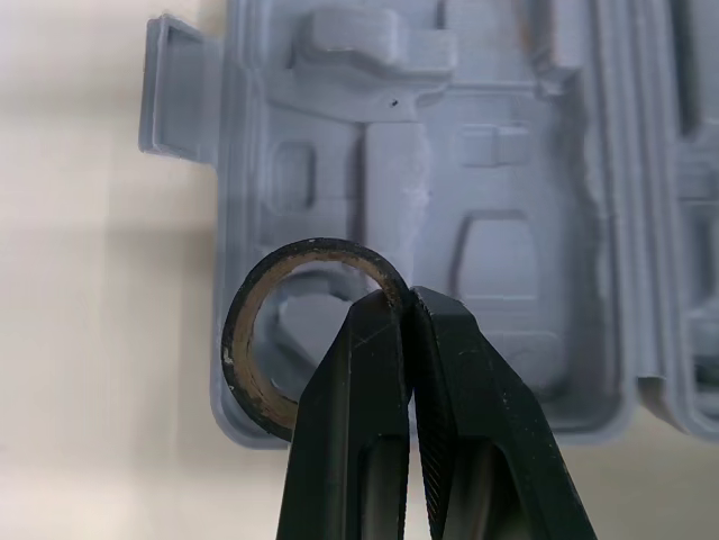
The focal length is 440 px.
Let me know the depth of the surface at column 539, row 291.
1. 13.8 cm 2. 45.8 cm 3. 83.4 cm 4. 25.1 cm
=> 1. 13.8 cm
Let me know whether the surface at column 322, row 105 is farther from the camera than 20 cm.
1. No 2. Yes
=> 1. No
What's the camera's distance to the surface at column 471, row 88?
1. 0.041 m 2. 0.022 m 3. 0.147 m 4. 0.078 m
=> 3. 0.147 m
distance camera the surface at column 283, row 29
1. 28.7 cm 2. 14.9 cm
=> 2. 14.9 cm
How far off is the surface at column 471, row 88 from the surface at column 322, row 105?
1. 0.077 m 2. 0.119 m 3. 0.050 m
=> 3. 0.050 m
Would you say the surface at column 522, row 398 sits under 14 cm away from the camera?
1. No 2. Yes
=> 2. Yes
